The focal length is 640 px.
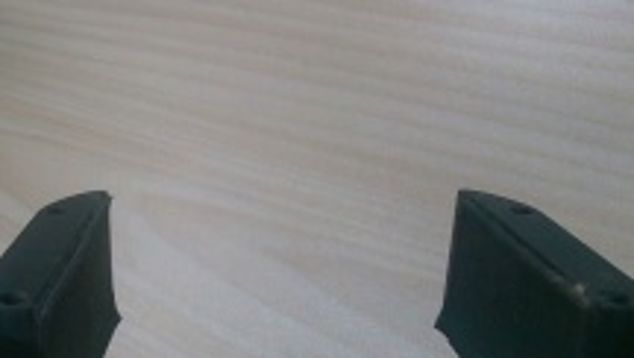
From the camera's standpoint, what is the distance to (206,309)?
17.5cm

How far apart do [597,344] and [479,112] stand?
0.425 ft

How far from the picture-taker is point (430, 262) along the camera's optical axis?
17.5cm

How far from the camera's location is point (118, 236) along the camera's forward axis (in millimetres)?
191

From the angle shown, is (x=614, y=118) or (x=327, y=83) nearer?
(x=614, y=118)

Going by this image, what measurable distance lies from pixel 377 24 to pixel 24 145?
0.130m

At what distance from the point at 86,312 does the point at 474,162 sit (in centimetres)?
13.3

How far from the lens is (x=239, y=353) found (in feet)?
0.550

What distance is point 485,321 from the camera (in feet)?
0.317

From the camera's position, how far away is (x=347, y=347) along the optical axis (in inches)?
6.51

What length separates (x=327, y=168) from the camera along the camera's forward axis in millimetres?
194

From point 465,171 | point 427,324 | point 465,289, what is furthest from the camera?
point 465,171

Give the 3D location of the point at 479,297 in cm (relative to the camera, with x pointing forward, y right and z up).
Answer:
(9.8, 2.4, -1.8)

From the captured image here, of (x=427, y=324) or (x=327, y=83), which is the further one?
(x=327, y=83)

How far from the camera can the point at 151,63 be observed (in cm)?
22.8

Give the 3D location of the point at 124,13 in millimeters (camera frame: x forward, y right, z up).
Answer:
(244, -76, 65)

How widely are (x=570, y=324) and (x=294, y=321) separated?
0.102m

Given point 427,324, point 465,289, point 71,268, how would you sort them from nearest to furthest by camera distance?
point 71,268
point 465,289
point 427,324

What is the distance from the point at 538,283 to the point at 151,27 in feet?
0.629

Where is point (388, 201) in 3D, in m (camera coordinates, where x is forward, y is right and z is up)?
(0.186, 0.020, -0.006)

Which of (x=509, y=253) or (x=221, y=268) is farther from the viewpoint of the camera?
(x=221, y=268)

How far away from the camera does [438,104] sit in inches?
7.94

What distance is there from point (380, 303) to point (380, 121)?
5.9cm
